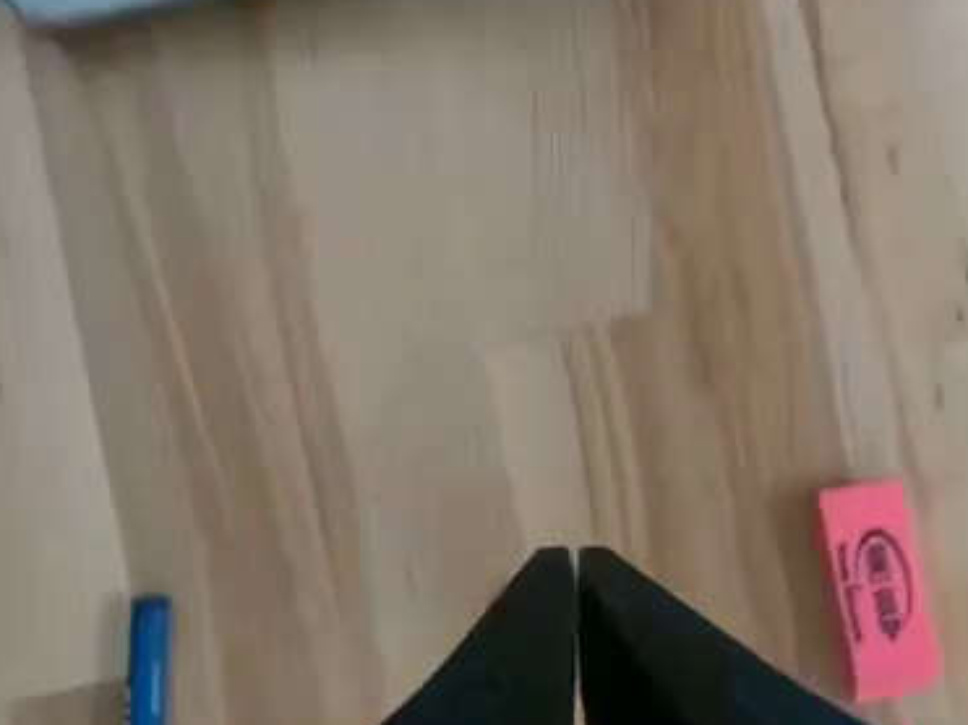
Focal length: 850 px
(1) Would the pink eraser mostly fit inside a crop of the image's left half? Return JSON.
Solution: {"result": "no"}
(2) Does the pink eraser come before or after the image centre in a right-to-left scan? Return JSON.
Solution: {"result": "before"}
